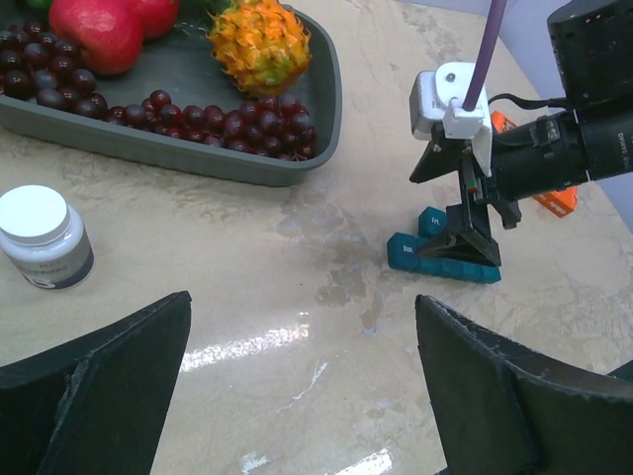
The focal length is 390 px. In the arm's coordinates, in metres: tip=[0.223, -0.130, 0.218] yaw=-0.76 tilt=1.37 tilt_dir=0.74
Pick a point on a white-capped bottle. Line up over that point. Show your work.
White-capped bottle: pixel (40, 238)
Where the gripper would land: (228, 388)
Offset right in the image ≈ -0.138 m
Offset up in the image ≈ 0.070 m
Image right, in the arm's axes = (cos(yaw), sin(yaw)) = (cos(-0.76), sin(-0.76)) = (0.725, -0.689)
Image up, in the arm's axes = (-sin(yaw), cos(yaw)) = (0.689, 0.725)
Move = offset right × image right + offset up × image up = -0.138 × (0.725, -0.689) + 0.070 × (0.689, 0.725) = (-0.052, 0.146) m
Goal = tip + move = (0.223, -0.130) + (-0.052, 0.146) = (0.171, 0.016) m
Length of the move = √((-0.052)² + 0.146²) = 0.155 m
Lined up already (within 0.02 m)? 0.155 ≥ 0.02, so no
